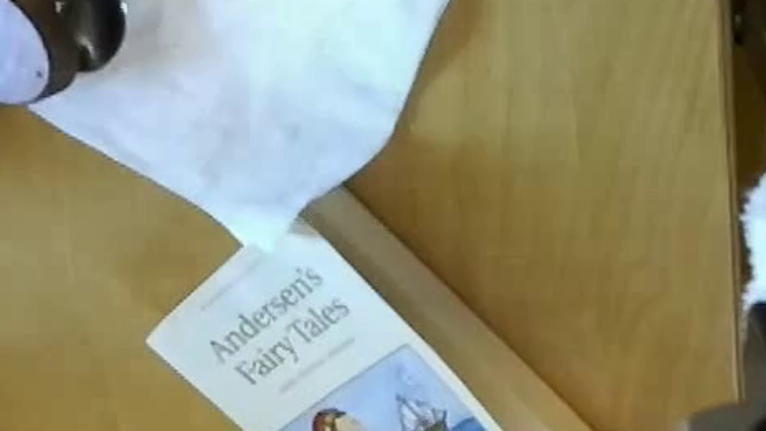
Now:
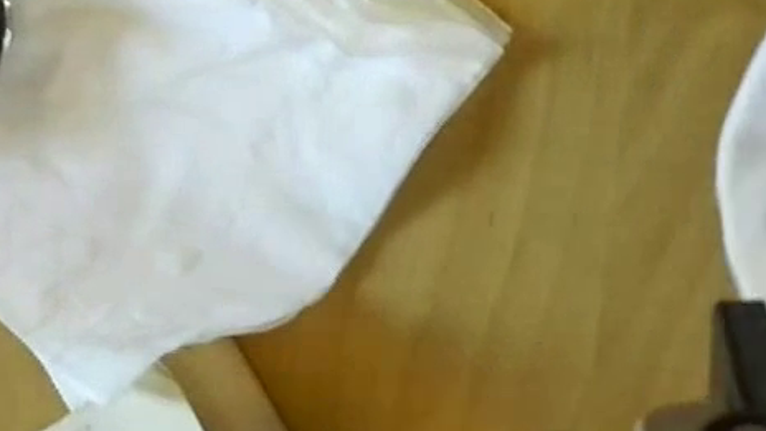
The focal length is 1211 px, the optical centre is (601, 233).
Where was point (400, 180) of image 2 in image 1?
[419, 58]
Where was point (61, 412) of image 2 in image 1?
[238, 245]
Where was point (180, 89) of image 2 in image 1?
[253, 25]
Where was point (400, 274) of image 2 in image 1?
[435, 117]
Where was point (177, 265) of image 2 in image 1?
[285, 141]
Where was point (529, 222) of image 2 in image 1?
[514, 68]
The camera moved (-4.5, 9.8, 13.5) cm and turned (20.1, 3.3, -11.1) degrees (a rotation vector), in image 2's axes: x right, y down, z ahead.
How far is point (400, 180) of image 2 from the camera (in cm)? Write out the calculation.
Same point in image 1: (419, 58)
Lens distortion: small
With the camera's turn undone = (419, 58) rotated by (-20.1, -3.3, 11.1) degrees = (341, 446)
Parallax in y = 446 - 180 = 266 px
Pixels from centre = 446 - 233 = 213 px
Depth = (focal length × move down - pixels from centre × move ahead) / parallax = (1211 × 9.8 - 213 × 13.5) / 266 = (11867.8 - 2875.5) / 266 = 8992.3 / 266 = 33.8 cm
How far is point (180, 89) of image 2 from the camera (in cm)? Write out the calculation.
Same point in image 1: (253, 25)
Lens distortion: small
With the camera's turn undone = (253, 25) rotated by (-20.1, -3.3, 11.1) degrees = (185, 380)
Parallax in y = 380 - 89 = 291 px
Pixels from centre = 380 - 233 = 147 px
Depth = (focal length × move down - pixels from centre × move ahead) / parallax = (1211 × 9.8 - 147 × 13.5) / 291 = (11867.8 - 1984.5) / 291 = 9883.3 / 291 = 34.0 cm
